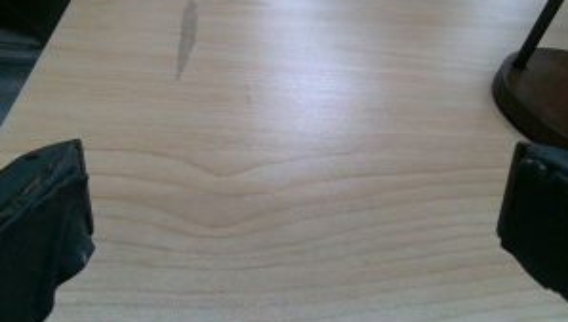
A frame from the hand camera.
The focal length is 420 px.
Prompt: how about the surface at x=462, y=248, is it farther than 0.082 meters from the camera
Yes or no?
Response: Yes

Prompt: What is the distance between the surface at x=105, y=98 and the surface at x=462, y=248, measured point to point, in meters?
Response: 0.164 meters

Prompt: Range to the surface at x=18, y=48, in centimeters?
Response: 124.7 centimeters

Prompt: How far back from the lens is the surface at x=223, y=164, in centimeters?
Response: 17.0 centimeters

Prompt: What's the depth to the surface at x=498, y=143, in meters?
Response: 0.208 meters

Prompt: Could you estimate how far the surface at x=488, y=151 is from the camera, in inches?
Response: 8.0 inches

